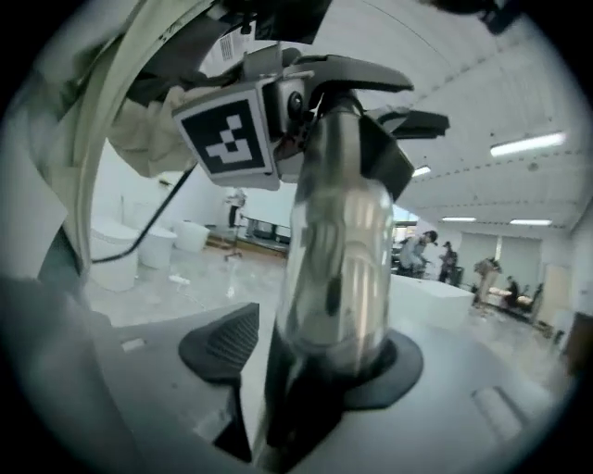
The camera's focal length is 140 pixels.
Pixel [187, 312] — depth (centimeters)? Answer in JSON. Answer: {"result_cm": 78.9}
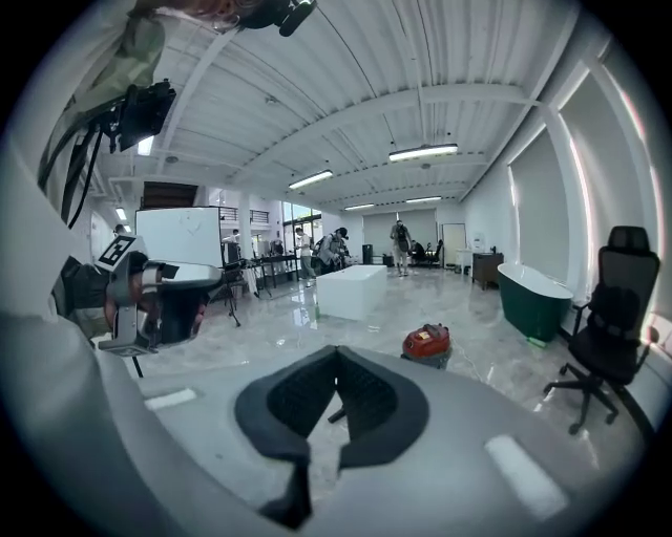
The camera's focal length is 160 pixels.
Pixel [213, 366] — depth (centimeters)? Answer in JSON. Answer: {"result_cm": 106.5}
